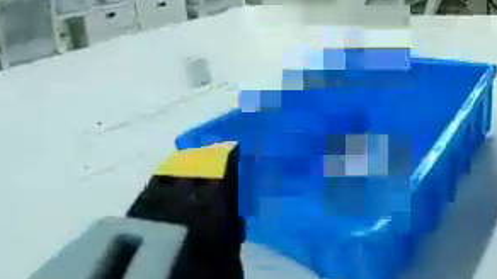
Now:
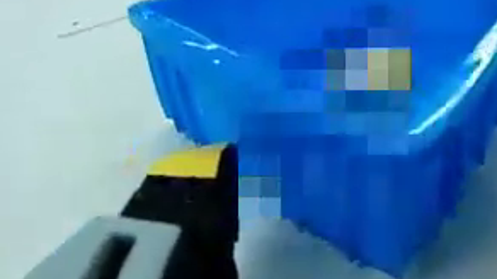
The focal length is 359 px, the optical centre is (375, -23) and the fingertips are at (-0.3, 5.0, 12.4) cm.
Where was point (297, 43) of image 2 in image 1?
[291, 150]
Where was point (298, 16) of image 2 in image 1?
[293, 128]
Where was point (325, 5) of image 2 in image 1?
[315, 118]
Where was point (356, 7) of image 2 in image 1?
[341, 116]
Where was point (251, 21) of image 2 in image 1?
[253, 134]
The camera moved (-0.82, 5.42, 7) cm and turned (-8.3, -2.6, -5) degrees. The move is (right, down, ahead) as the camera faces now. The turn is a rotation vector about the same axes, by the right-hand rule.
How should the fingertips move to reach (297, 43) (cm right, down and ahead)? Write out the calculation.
Match in image 1: (291, 150)
Lens distortion: too large to triangulate
Depth ≈ 25.0 cm
Right of the camera ≈ -5.7 cm
Down from the camera ≈ 4.8 cm
Offset = (right, down, depth) - fingertips = (-5.7, 4.8, 25.0) - (-0.3, 5.0, 12.4) = (-5.4, -0.2, 12.6) cm
If I closed now, would that point be between the fingertips? no
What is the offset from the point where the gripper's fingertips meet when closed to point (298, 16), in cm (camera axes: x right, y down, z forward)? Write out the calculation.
Match in image 1: (293, 128)
Lens distortion: too large to triangulate
Depth ≈ 25.2 cm
Right of the camera = (x - centre x) · depth / focal length = (298 - 375) · 25.2 / 359 = -5.4 cm
Down from the camera = (y - centre y) · depth / focal length = (16 - (-23)) · 25.2 / 359 = 2.7 cm
Offset = (right, down, depth) - fingertips = (-5.4, 2.7, 25.2) - (-0.3, 5.0, 12.4) = (-5.1, -2.3, 12.8) cm
If I closed now, would that point be between the fingertips? no
